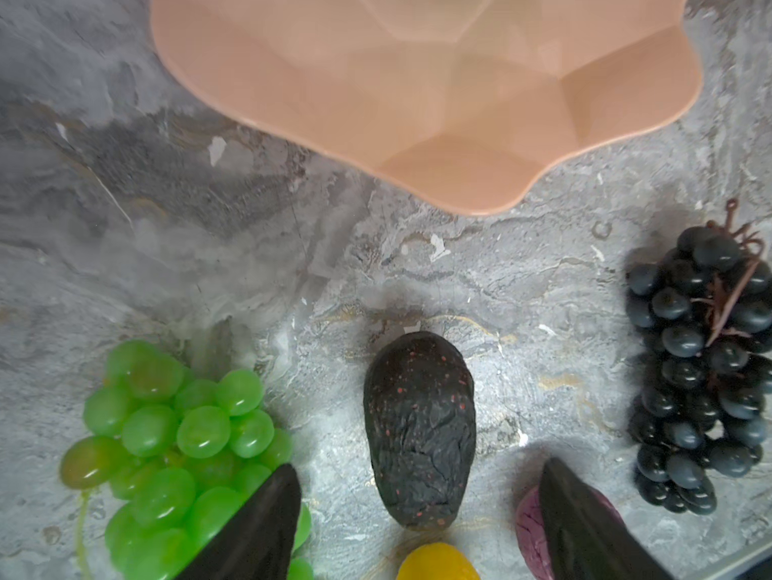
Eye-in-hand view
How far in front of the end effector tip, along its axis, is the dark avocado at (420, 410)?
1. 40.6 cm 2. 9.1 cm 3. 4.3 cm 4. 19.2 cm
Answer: 3
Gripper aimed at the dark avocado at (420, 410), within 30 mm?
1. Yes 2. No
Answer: 1
